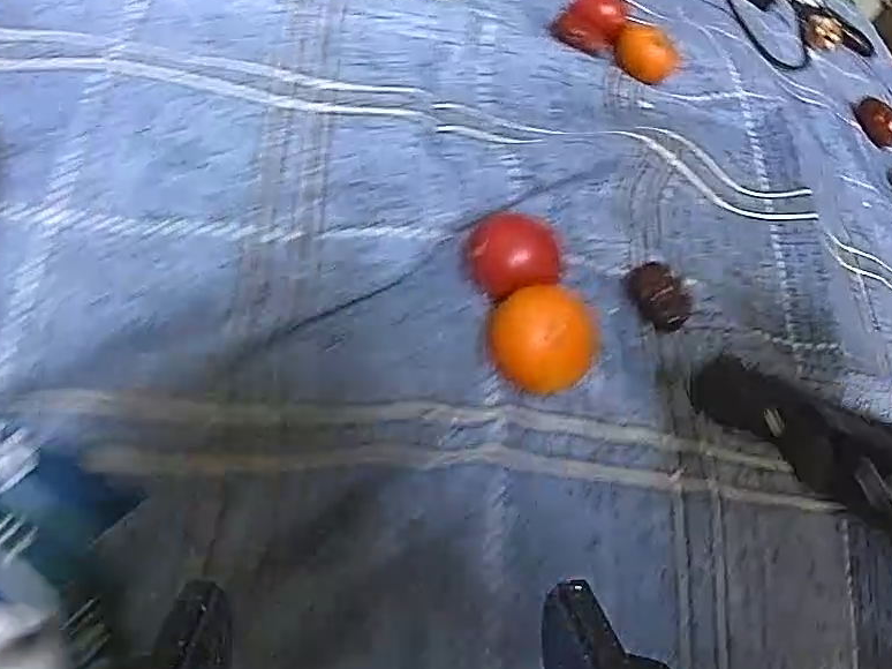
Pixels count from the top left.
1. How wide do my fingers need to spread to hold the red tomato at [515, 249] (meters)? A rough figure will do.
Around 0.03 meters
